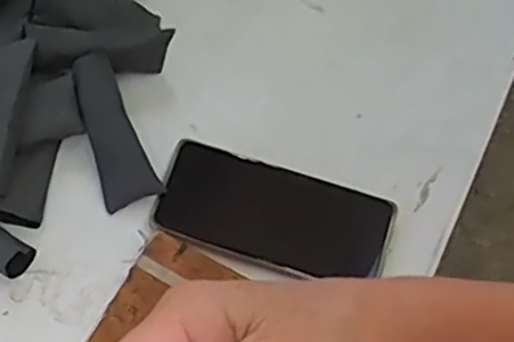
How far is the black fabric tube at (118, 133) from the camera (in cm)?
50.5
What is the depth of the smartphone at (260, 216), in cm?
50.5
